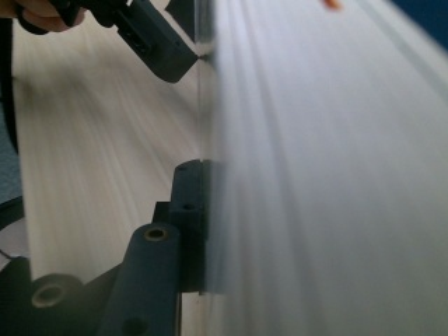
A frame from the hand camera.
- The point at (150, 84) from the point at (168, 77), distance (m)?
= 0.089
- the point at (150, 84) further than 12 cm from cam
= yes
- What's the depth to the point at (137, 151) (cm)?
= 19.5
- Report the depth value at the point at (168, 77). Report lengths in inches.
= 6.3
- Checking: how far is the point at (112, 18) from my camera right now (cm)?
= 14.7
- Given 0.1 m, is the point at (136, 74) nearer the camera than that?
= no
